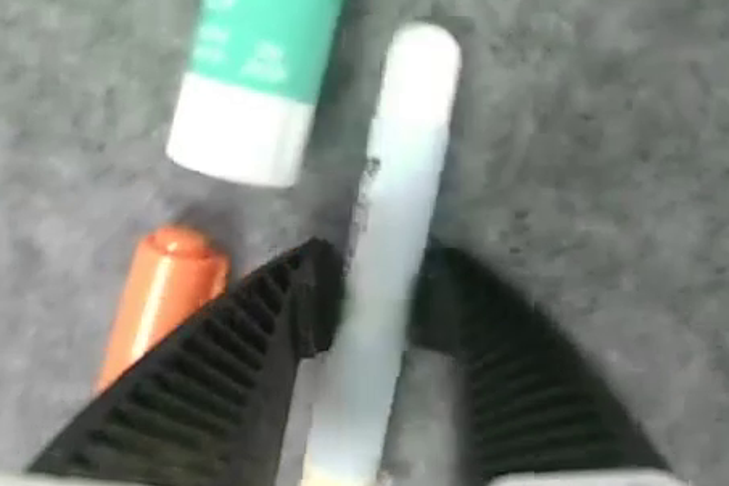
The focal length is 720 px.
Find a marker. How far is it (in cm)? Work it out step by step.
Location: (406, 148)
Edges: (346, 274), (414, 287)
Size in pixels = sqrt((414 - 346)**2 + (287 - 274)**2) = 69 px
True size ~ 1.1 cm
Distance = focal length * true size / size in pixels = 720 * 1.1 / 69 = 11.5 cm
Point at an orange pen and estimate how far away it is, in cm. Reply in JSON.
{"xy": [177, 272], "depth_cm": 10.9}
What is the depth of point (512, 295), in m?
0.109
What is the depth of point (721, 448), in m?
0.129
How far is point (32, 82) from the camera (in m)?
0.117
